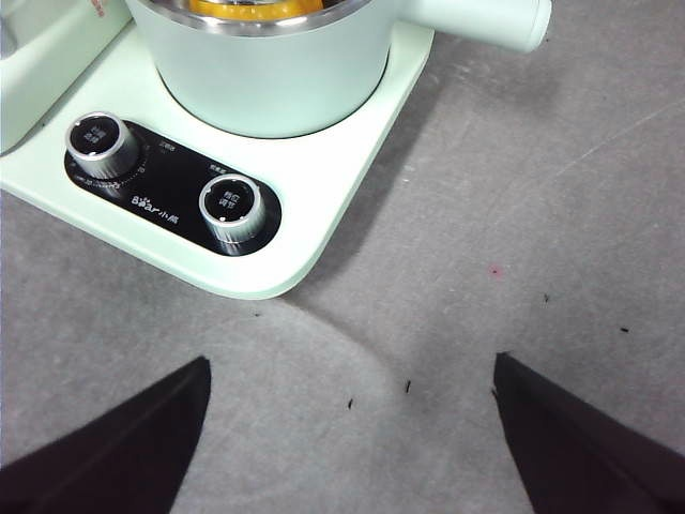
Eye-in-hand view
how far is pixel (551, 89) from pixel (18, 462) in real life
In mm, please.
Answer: 414 mm
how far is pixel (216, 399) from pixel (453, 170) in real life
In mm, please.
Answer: 227 mm
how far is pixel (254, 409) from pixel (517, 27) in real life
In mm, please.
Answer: 262 mm
